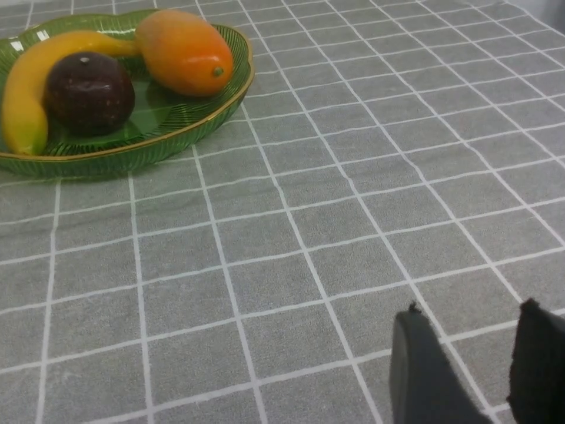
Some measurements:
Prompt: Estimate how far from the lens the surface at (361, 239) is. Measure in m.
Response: It's roughly 0.320 meters from the lens.

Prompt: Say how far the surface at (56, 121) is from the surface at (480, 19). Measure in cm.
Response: roughly 43.3 centimeters

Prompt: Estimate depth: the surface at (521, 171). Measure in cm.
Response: 36.8 centimeters, roughly.

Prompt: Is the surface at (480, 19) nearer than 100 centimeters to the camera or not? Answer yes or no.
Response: yes

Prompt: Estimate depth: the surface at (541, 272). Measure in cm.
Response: The depth is 29.7 centimeters.

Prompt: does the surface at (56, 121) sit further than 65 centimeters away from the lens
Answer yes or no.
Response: no

